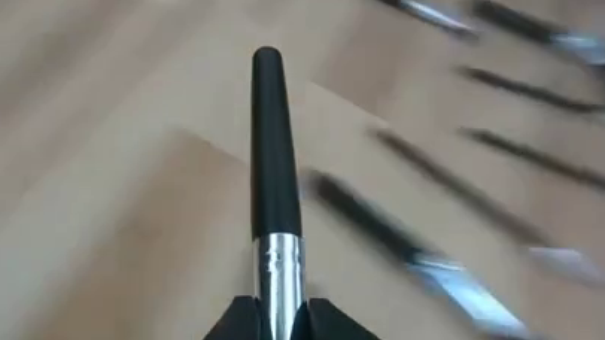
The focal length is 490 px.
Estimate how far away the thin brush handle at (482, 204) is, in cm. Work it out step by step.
Actual size: about 10.6 cm
Opposite edges: (374, 132), (544, 245)
Size in the image = sqrt((544 - 374)^2 + (245 - 132)^2) = 204 px
Distance = focal length * actual size / size in the image = 490 * 10.6 / 204 = 25.5 cm
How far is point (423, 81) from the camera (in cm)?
29.2
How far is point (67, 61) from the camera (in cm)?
22.9
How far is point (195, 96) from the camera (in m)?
0.24
